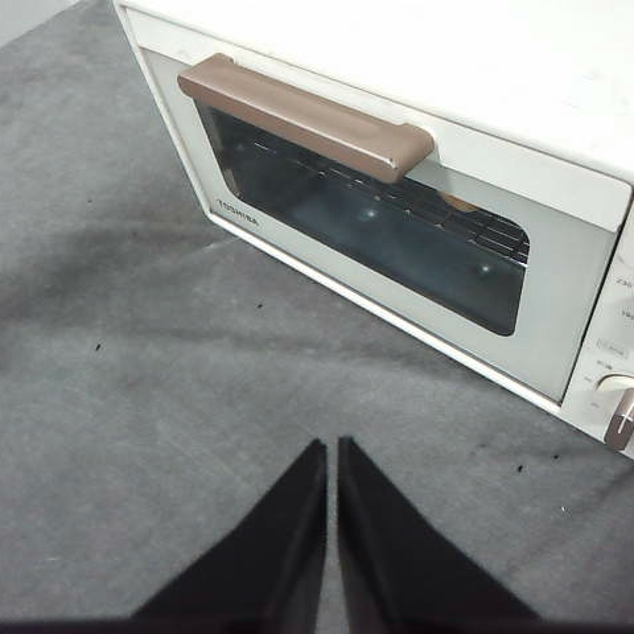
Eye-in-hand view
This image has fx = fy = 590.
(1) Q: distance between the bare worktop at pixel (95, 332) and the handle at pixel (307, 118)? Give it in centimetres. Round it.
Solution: 28 centimetres
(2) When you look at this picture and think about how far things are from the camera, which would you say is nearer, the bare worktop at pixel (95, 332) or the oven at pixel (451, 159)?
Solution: The oven
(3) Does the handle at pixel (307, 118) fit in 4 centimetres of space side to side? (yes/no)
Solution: Yes
